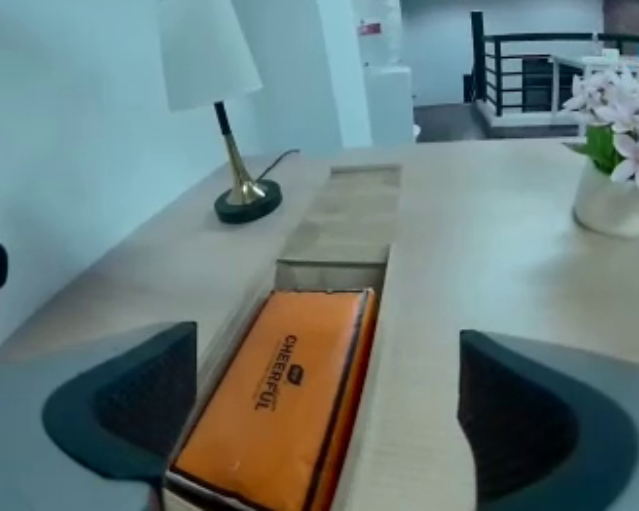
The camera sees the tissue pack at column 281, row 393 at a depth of 175 mm.
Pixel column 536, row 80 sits 2463 mm from the camera.
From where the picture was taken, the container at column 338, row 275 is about 279 mm away.
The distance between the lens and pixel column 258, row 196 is 524 mm.
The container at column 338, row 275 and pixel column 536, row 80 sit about 3818 mm from each other.
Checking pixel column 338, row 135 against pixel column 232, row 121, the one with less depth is pixel column 232, row 121.
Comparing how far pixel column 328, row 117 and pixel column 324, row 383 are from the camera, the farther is pixel column 328, row 117.
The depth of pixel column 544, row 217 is 344 mm.
